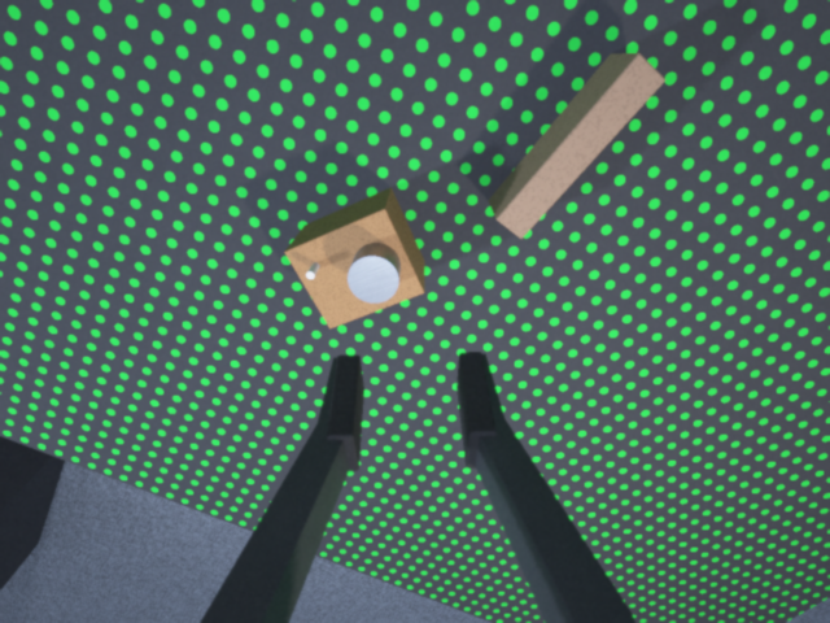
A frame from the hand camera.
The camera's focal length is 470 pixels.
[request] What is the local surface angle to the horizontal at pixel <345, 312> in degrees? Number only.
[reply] 0
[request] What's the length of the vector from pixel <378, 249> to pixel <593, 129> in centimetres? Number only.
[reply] 15
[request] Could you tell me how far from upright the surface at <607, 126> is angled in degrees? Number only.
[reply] 90
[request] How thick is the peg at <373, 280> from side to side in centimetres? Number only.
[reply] 3
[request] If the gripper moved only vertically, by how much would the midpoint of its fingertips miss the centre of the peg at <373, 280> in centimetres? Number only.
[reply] 4
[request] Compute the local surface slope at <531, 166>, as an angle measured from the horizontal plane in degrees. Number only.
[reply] 90
